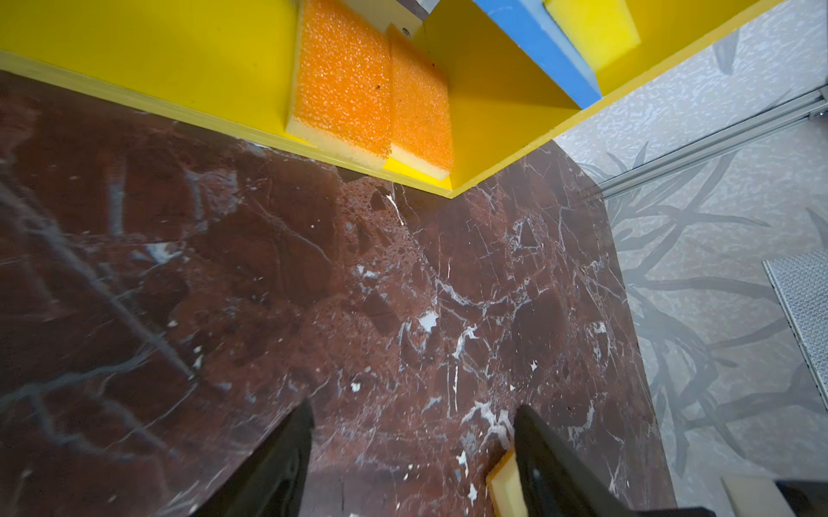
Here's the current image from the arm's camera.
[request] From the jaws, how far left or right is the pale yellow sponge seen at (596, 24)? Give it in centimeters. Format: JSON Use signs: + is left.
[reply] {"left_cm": -10.3}
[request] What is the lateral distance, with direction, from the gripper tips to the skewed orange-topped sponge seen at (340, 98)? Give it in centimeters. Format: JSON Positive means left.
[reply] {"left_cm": 4.6}
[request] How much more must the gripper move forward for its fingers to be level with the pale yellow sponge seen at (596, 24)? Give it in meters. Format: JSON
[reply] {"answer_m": 0.132}
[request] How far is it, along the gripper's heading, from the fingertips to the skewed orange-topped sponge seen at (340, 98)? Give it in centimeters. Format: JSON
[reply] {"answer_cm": 16.1}
